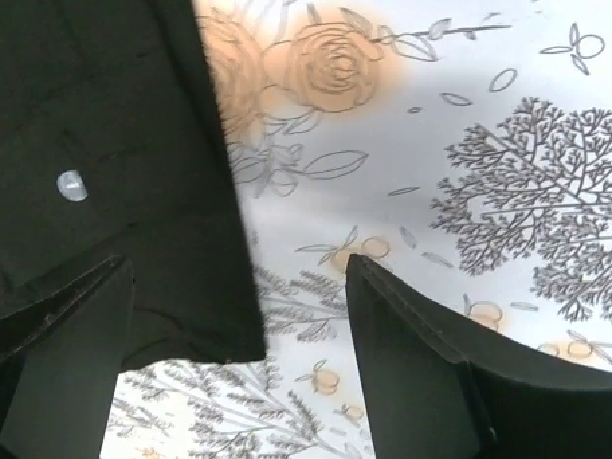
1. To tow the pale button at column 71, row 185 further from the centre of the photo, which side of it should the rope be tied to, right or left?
left
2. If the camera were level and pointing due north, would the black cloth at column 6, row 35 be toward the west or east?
west
